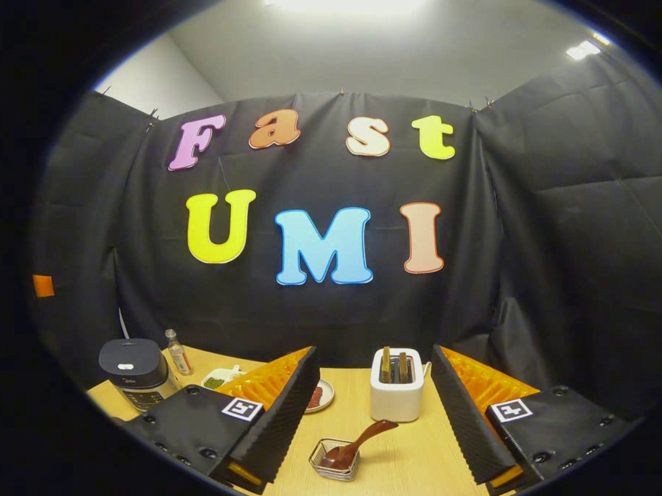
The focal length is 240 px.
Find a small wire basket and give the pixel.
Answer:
(334, 460)

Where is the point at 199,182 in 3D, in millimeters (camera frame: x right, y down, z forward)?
(-617, -333, 901)

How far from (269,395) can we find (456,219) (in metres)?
1.02

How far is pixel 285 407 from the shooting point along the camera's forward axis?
78 mm

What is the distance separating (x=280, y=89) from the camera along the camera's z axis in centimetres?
96.4

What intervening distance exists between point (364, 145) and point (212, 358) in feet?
4.02

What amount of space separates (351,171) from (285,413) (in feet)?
3.13

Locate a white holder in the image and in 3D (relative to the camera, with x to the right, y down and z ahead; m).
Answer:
[396, 395], at (0.127, 0.369, 0.400)

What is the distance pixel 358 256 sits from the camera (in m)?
0.90

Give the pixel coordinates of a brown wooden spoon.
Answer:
(357, 444)

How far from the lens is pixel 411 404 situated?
393 millimetres

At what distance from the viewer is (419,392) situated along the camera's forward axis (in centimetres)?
39.7

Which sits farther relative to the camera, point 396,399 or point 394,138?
point 394,138

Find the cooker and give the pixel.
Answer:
[132,364]

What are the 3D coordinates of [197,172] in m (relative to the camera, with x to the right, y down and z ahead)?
(-0.644, -0.393, 0.902)

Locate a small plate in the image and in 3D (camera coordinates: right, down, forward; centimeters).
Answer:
(319, 397), at (-6.1, 51.1, 57.3)

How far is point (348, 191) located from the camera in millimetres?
912

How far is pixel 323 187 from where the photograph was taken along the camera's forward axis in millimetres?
911

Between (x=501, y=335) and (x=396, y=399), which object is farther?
(x=501, y=335)

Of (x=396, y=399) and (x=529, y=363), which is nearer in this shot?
(x=396, y=399)

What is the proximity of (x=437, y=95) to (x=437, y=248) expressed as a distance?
1024 mm

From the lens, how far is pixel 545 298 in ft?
1.73
